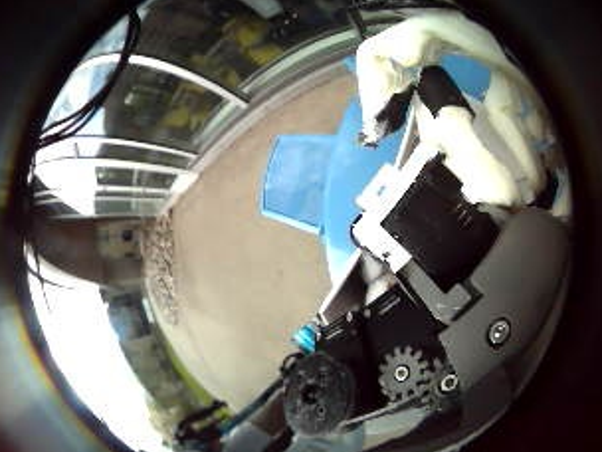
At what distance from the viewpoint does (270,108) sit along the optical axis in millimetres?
1264

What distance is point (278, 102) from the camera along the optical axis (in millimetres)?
1205

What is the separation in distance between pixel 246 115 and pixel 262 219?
109.2cm

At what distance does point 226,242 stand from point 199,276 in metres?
1.298

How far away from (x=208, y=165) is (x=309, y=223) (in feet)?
6.958

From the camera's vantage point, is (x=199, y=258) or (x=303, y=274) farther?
(x=199, y=258)

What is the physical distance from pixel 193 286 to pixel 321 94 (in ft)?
12.407

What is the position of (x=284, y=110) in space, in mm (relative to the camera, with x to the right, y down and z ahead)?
(-164, -1162, 1262)

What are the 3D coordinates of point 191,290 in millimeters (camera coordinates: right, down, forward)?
(-2434, 1434, 2680)

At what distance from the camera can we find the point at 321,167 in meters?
0.654

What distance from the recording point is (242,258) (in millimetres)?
1636

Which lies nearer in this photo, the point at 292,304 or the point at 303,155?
the point at 303,155

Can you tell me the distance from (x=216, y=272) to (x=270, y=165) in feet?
6.184

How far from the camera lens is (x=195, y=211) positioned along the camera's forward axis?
2.247m

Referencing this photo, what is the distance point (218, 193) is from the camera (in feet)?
5.984

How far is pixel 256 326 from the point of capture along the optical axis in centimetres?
162.3

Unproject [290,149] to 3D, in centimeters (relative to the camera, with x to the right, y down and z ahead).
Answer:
(-5.6, -39.9, 73.1)

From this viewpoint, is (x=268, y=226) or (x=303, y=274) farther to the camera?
(x=268, y=226)

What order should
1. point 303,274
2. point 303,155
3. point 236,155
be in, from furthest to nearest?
1. point 236,155
2. point 303,274
3. point 303,155

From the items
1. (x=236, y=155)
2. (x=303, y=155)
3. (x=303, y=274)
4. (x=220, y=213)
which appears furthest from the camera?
(x=220, y=213)

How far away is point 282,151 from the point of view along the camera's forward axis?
0.756 m

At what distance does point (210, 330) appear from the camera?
2392 mm

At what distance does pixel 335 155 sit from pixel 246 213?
1.395 meters
